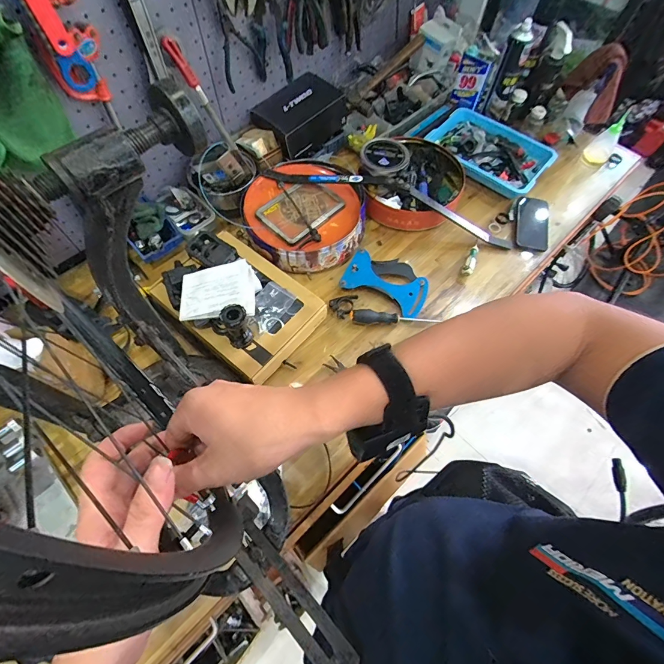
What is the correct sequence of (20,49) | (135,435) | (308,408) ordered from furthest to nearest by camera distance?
(20,49) > (135,435) > (308,408)

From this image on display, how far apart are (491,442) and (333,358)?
1.14 m

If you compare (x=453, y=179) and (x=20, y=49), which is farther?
(x=453, y=179)

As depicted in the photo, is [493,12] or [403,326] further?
[493,12]

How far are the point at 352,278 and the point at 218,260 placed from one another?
303 millimetres

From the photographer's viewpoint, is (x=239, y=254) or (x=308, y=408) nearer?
(x=308, y=408)

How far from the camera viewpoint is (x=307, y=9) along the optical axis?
0.80 m

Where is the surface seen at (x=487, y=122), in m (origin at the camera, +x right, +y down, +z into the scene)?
(0.457, -0.616, 1.068)

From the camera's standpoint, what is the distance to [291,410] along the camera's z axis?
24.6 centimetres

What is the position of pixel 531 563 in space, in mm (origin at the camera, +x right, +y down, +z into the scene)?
(130, 152, 237)

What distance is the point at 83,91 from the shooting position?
62.5 cm

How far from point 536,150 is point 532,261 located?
370mm

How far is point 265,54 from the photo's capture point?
0.85 meters

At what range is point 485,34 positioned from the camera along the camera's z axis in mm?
1165

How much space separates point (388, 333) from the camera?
2.670 ft

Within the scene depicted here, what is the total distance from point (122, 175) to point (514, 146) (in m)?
1.09

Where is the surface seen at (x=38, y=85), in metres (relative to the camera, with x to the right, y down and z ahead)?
(-0.464, -0.389, 0.572)

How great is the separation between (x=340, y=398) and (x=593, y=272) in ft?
7.47

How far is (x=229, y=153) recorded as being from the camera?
83.6cm

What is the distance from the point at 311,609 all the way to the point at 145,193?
926mm

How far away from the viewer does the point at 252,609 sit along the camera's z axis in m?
1.05

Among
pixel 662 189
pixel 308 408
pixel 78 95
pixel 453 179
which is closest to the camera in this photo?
pixel 308 408

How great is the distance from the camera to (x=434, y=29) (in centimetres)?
104.9
